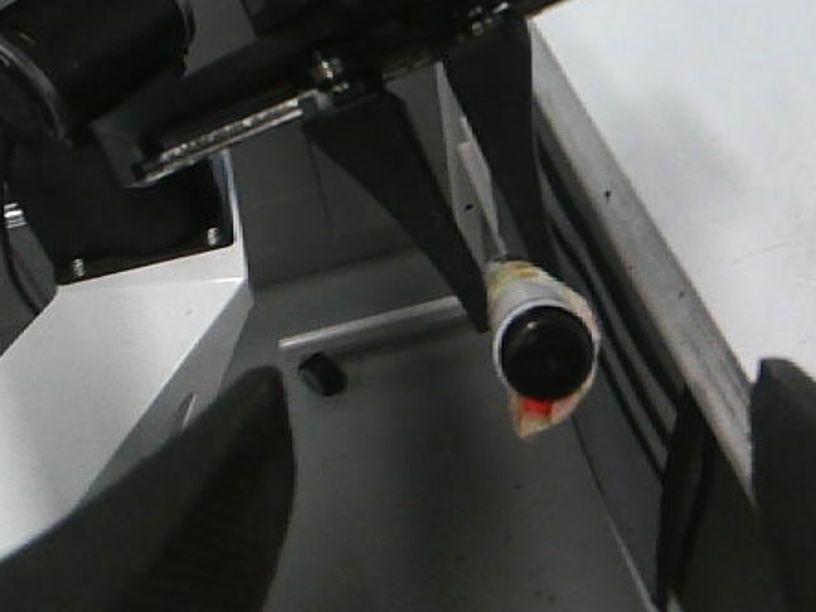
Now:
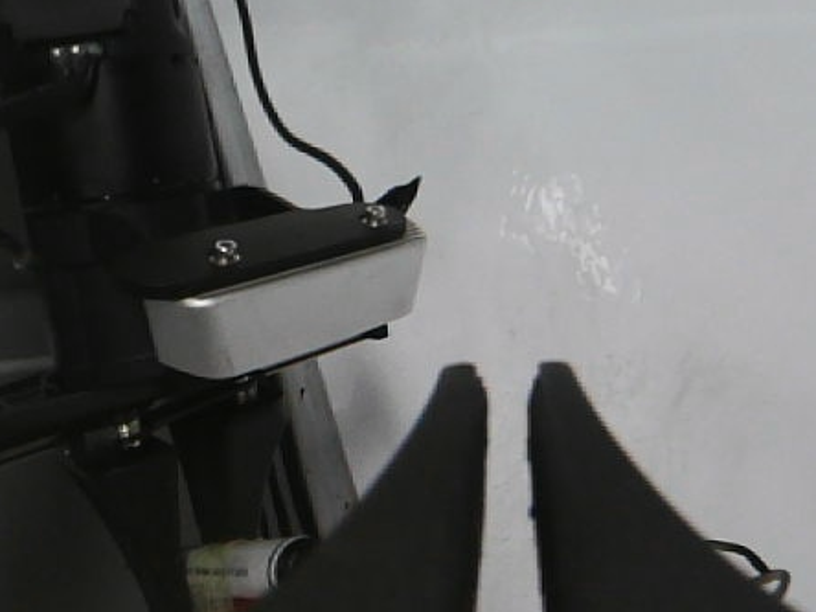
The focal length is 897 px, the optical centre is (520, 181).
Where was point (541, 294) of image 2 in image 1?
out of view
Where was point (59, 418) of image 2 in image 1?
moved
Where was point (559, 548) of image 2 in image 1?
on the gripper
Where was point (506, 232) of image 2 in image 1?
out of view
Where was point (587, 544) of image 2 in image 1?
on the gripper
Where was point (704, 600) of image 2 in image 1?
on the gripper
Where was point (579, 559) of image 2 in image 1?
on the gripper
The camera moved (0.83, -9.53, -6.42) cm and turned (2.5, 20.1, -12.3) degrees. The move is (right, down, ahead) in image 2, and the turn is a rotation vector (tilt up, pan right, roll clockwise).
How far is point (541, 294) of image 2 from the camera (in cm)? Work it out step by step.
Same point in image 1: out of view, so can't triangulate
Depth ≈ 40.8 cm
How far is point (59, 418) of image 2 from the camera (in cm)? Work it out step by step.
Same point in image 1: it moved, so can't triangulate
Depth ≈ 23.8 cm
